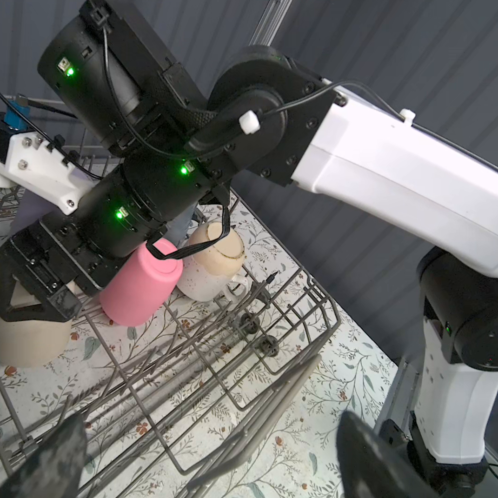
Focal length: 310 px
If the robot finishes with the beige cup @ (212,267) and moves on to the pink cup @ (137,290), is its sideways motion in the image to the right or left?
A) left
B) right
A
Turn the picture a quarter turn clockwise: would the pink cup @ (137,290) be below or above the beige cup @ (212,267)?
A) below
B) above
B
